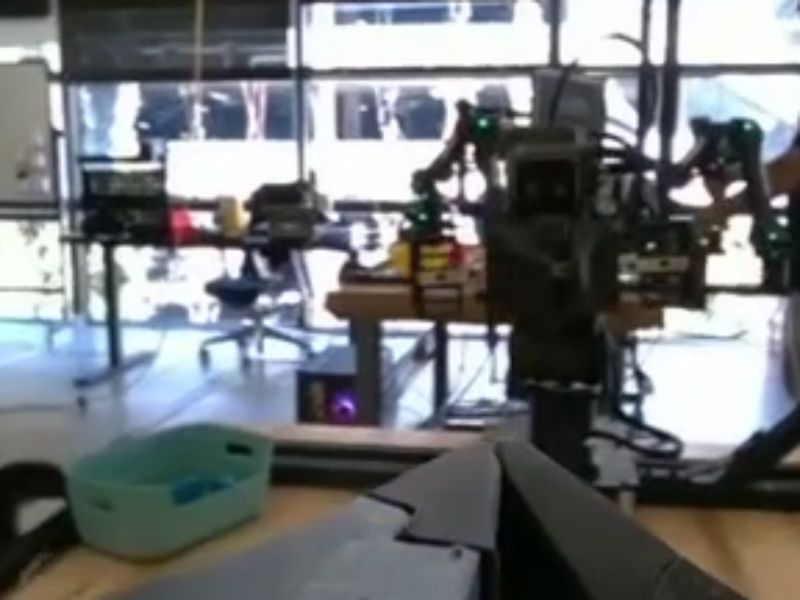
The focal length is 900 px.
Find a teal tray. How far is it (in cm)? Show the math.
Pixel: (140, 504)
Opposite edges: (73, 513), (266, 473)
Size in pixels = sqrt((266 - 73)^2 + (513 - 473)^2) = 197 px
Physical size ≈ 14.7 cm
Depth = focal length * physical size / size in pixels = 900 * 14.7 / 197 = 67.2 cm
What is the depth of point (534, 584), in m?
0.083
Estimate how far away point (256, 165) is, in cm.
460.0
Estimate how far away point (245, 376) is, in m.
4.319
